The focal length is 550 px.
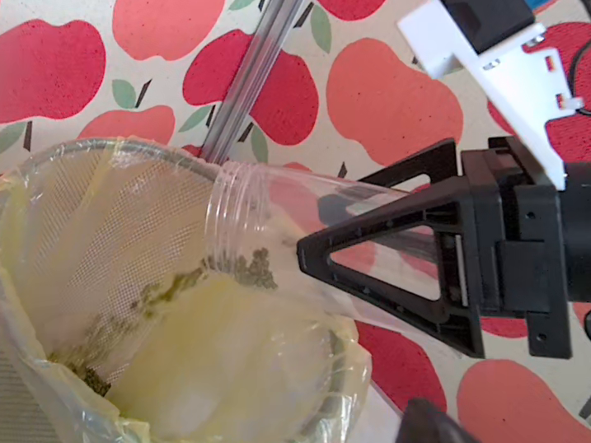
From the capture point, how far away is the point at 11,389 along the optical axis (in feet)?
0.865

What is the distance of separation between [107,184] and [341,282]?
22.6 centimetres

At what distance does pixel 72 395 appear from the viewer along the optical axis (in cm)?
24.2

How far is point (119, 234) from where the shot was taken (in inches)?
17.70

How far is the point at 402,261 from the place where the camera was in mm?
263

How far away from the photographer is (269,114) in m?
0.892

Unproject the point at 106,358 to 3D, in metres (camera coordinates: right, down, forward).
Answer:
(-0.180, 0.123, 0.529)

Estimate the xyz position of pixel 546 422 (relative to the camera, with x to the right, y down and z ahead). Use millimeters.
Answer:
(256, 196, 772)

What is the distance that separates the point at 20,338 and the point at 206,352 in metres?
0.197

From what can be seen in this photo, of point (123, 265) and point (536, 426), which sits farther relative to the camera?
point (536, 426)

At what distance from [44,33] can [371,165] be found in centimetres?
46.9

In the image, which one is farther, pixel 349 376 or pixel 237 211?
pixel 349 376

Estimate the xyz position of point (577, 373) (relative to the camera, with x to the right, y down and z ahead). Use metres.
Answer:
(0.279, 0.139, 0.742)

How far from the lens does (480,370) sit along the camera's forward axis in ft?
2.620

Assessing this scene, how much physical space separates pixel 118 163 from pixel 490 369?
0.550 m

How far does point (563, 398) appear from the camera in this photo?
75.6 cm

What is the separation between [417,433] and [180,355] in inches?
14.64

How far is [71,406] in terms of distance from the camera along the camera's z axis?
9.44 inches

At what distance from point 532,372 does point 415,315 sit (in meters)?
0.562

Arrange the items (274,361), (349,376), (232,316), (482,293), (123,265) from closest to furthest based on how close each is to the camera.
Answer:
(482,293)
(349,376)
(274,361)
(232,316)
(123,265)

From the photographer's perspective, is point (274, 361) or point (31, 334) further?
point (274, 361)

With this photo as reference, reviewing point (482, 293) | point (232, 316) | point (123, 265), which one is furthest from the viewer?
point (123, 265)

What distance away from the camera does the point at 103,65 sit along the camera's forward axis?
2.121 ft
